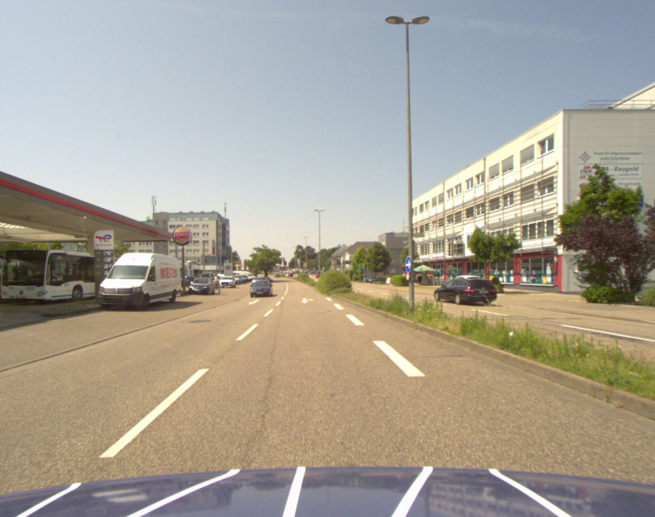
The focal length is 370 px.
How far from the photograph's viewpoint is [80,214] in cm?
2003

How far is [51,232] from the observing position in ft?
97.6

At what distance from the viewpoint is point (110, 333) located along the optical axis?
36.2 feet

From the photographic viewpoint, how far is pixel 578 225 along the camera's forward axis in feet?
67.9

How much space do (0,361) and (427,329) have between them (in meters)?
9.89

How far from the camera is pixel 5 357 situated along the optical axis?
759 centimetres

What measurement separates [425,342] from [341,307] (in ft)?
33.0

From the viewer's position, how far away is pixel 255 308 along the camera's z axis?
19.6m

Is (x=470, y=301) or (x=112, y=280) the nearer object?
(x=112, y=280)

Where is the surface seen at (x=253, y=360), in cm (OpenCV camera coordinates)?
(-153, 207, 738)

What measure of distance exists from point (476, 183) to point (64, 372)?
44988 millimetres

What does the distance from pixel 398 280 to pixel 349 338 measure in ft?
144

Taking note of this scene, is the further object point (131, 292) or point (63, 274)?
point (63, 274)

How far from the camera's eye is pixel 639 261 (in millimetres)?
18501

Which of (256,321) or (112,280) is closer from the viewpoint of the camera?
(256,321)

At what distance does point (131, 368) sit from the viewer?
6.81 m

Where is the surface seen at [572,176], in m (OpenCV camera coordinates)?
(18.74, -6.21, 30.83)

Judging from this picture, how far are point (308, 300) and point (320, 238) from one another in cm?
2618

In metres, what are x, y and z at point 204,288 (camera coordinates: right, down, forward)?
(-10.60, 2.62, 31.22)

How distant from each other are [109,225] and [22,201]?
32.3ft

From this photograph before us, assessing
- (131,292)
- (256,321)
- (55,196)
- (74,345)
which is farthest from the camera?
(55,196)

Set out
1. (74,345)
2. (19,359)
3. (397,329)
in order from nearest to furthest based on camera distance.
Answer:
(19,359)
(74,345)
(397,329)

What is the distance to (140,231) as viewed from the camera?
2838 cm
